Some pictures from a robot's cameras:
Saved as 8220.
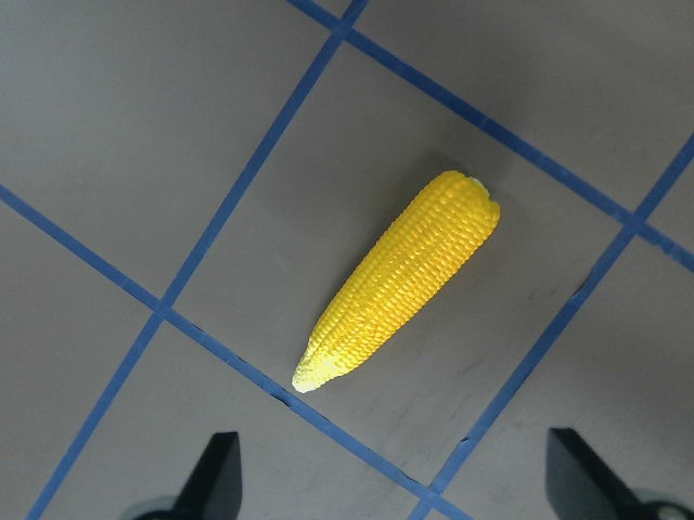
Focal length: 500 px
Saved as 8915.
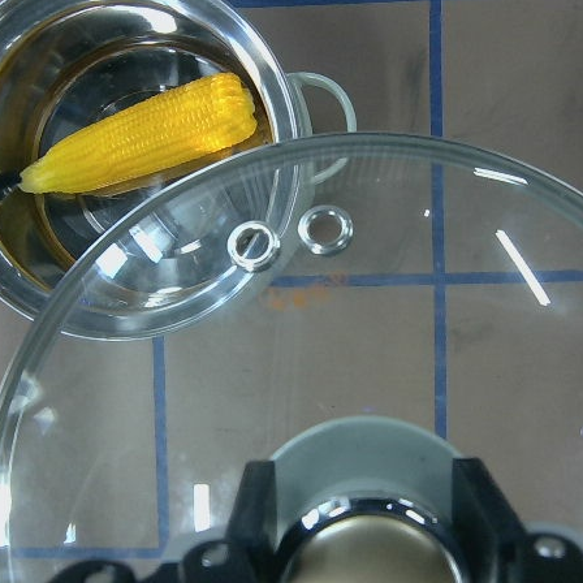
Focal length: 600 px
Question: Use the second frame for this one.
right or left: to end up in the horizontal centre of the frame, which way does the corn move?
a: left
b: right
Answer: b: right

